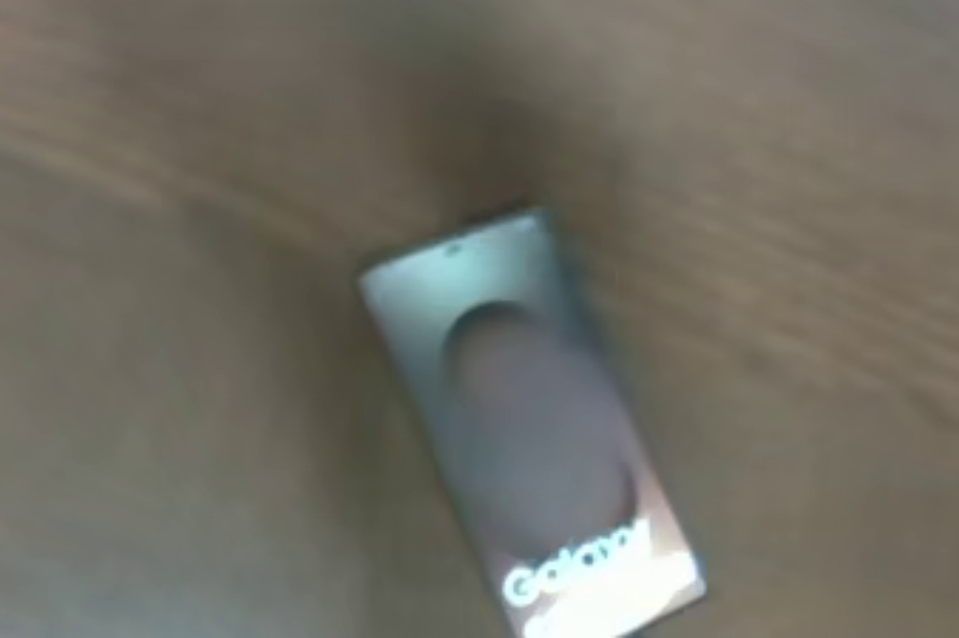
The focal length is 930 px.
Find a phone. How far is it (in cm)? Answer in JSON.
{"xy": [478, 310], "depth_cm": 34.2}
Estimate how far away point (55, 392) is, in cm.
31.2
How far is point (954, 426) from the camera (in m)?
0.392
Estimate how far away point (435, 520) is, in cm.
33.4
